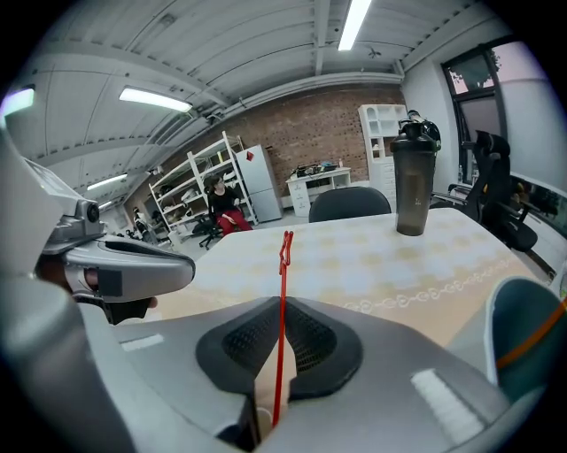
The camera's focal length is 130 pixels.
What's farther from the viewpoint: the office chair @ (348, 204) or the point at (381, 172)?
The point at (381, 172).
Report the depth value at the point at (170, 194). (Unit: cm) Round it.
303 cm.
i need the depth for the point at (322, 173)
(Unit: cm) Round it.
226 cm.
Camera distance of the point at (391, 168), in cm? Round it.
188 cm.
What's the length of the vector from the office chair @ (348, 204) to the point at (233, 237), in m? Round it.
0.58 m.
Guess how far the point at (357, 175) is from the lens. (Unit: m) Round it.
2.65 m.
